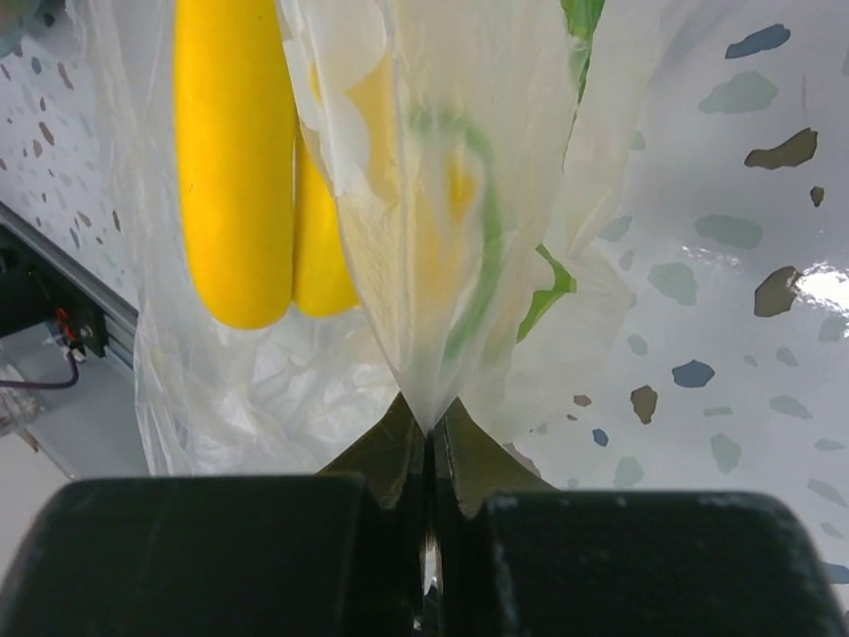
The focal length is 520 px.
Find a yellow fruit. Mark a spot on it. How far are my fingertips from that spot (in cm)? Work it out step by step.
Where the fingertips would meet: pixel (430, 389), depth ≈ 14.9 cm
Yellow fruit: pixel (236, 116), depth ≈ 15.9 cm
Ahead = object depth − fingertip depth = 15.9 − 14.9 = 1.0 cm
Right of the fingertips ≈ -5.9 cm
Down from the fingertips ≈ -8.2 cm
Total distance = √(ahead² + right² + down²) = √(1.0² + (-5.9)² + (-8.2)²) = 10.2 cm
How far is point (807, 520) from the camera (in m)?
0.209
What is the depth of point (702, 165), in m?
0.176
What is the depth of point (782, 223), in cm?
17.0
